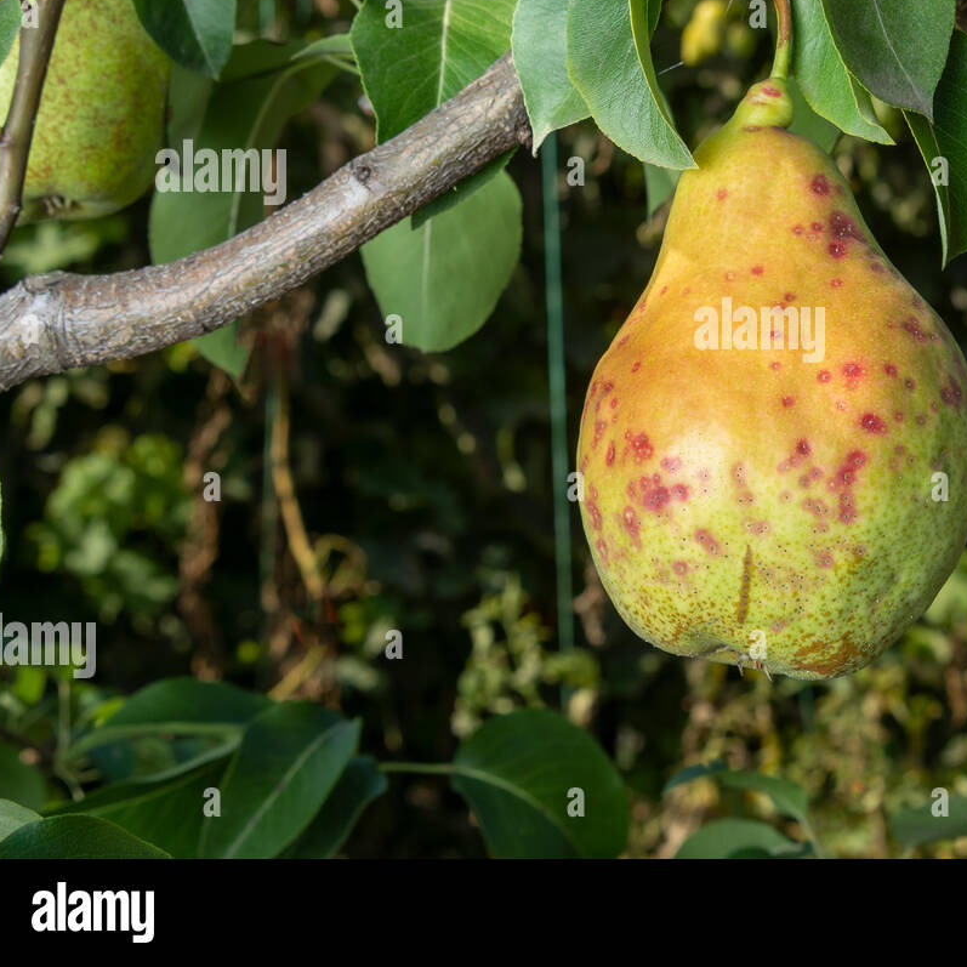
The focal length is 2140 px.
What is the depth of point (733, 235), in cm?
37.8
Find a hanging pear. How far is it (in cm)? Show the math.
Location: (777, 420)
Endpoints: (763, 84), (791, 676)
Apparent span = √((791 - 763)² + (676 - 84)²) = 593 px
True span ≈ 9.9 cm
Depth = focal length · true span / apparent span = 2140 · 9.9 / 593 = 35.7 cm
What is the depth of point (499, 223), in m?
0.50
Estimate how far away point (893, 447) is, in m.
0.35
